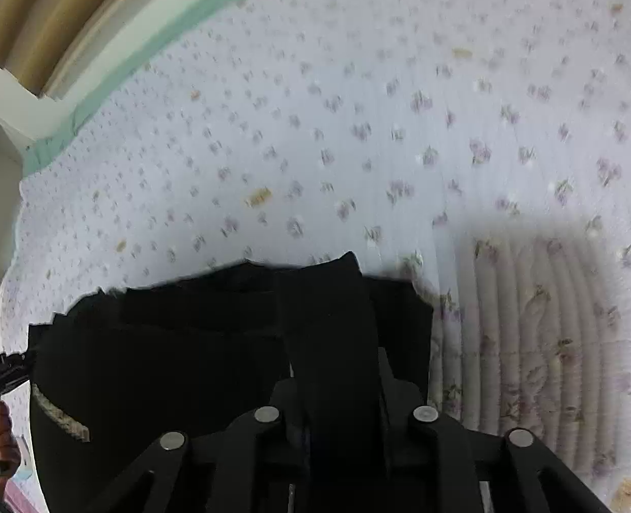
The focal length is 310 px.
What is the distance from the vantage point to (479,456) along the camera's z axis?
62 mm

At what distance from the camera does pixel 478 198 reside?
0.572 ft

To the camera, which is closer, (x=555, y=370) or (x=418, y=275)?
(x=555, y=370)

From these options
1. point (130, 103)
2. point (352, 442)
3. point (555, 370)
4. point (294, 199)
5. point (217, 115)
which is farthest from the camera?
point (130, 103)

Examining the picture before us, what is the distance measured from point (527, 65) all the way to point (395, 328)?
0.810ft

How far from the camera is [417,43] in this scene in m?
0.247

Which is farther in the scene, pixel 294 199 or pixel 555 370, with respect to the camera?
pixel 294 199

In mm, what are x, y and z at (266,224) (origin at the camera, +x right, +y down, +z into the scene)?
(-38, -25, 240)

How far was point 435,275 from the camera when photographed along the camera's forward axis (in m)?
0.170

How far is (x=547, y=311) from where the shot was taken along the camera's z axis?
132mm

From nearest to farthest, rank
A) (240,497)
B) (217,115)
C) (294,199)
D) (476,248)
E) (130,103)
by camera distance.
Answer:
(240,497) < (476,248) < (294,199) < (217,115) < (130,103)

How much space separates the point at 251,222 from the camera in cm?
24.8

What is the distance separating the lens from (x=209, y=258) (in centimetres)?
25.7

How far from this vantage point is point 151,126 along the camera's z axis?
0.407m

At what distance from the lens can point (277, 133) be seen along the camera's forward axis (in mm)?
275

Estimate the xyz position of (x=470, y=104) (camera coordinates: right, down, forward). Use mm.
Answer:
(114, -119, 199)

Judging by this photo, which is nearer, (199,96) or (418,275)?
(418,275)

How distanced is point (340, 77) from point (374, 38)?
0.071 meters

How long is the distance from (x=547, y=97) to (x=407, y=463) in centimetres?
25.7

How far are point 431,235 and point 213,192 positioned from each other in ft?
0.660

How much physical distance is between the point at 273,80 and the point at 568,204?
31.2 centimetres

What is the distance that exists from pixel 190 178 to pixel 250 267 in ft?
0.496

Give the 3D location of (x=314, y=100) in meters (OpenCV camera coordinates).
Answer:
(-0.003, -0.146, 0.270)
